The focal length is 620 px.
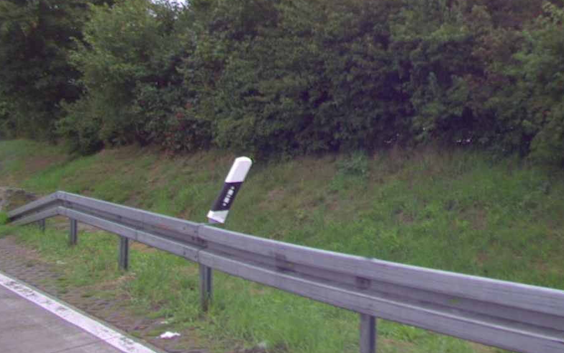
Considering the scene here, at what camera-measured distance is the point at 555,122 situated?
6693 millimetres

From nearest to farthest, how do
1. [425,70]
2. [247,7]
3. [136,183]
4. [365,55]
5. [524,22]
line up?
[524,22], [425,70], [365,55], [247,7], [136,183]

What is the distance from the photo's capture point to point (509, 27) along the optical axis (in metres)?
8.56

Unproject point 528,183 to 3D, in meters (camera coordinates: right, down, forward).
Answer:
(2.95, 0.09, 7.15)

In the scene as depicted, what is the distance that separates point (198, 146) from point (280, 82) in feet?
15.5

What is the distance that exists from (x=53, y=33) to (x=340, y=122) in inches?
555

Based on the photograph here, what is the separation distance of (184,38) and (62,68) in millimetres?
7267

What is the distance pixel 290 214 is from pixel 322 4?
12.2 ft

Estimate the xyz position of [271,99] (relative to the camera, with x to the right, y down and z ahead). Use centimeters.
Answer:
(-17, -133, 1100)

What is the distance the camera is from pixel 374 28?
370 inches

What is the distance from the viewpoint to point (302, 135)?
11368 millimetres

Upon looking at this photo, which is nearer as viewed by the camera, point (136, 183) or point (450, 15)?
point (450, 15)

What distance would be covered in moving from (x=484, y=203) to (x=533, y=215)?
760 mm

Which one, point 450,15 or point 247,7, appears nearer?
point 450,15

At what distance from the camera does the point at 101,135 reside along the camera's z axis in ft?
54.4

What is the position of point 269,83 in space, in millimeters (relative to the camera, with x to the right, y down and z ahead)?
(-214, -1634, 11238)

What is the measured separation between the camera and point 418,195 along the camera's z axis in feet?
26.7

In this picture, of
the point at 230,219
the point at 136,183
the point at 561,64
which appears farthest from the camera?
the point at 136,183

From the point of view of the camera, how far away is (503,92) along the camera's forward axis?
764cm

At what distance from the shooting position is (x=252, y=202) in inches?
409

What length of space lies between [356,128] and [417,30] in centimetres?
195

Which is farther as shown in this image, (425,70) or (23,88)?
(23,88)

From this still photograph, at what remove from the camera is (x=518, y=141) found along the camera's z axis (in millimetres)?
8031
